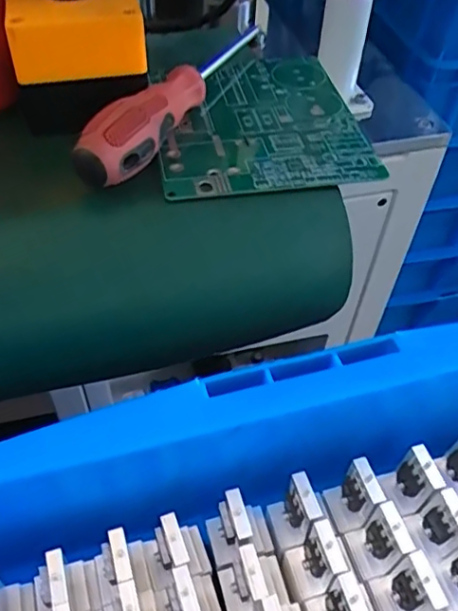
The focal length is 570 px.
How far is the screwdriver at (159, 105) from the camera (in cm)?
33.6
